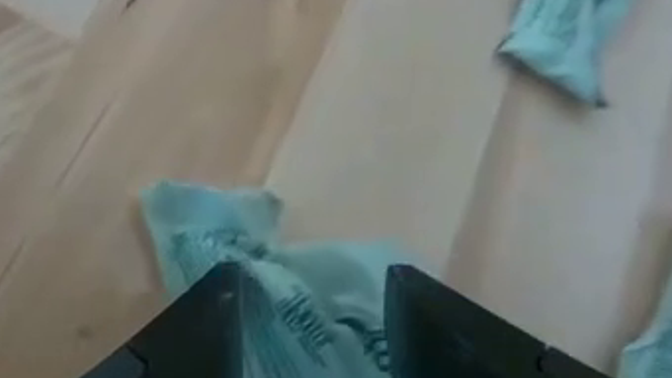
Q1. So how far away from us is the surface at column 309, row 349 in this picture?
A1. Around 4.6 in.

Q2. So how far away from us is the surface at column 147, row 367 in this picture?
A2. Around 2.6 in.

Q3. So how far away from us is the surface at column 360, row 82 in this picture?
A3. Around 5.3 in.

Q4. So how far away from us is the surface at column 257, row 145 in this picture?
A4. Around 4.8 in.

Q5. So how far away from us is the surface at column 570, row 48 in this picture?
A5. Around 6.2 in.

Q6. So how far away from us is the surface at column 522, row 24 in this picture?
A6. Around 6.0 in.

